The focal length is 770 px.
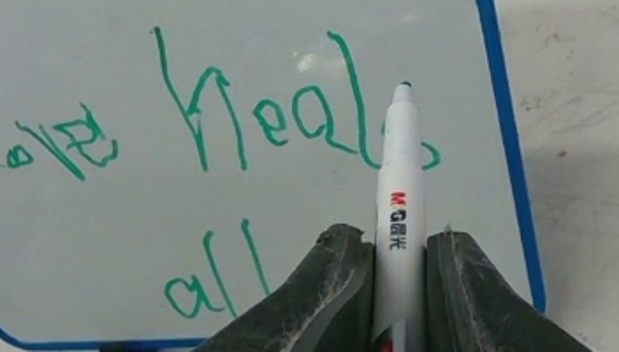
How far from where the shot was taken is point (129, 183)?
1.165 feet

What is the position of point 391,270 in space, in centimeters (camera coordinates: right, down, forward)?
(1.4, 1.6, 12.9)

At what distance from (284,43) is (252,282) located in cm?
12.6

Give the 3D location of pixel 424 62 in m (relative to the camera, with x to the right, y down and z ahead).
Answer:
(0.043, -0.042, 0.279)

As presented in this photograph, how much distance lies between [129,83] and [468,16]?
144 millimetres

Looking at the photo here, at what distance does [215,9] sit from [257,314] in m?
0.215

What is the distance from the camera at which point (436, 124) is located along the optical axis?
0.956 ft

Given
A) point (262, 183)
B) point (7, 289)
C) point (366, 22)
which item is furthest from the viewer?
point (7, 289)

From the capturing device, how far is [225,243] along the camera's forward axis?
35.8 cm

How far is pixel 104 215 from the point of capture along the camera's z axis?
37.1cm

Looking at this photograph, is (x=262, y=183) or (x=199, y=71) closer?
(x=199, y=71)

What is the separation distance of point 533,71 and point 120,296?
248mm

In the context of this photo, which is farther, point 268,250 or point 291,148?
point 268,250

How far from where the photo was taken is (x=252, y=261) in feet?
1.180

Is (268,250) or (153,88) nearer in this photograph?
(153,88)

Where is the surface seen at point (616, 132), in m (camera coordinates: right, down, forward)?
(0.160, -0.022, 0.382)

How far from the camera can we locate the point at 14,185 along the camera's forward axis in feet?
1.238

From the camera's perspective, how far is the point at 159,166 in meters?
0.345

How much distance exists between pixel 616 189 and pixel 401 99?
9.26 inches

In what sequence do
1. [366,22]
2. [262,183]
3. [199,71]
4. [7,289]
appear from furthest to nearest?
[7,289] → [262,183] → [199,71] → [366,22]

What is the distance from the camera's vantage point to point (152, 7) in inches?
11.91

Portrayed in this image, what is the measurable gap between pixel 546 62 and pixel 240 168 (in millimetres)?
190

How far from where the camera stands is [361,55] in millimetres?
286
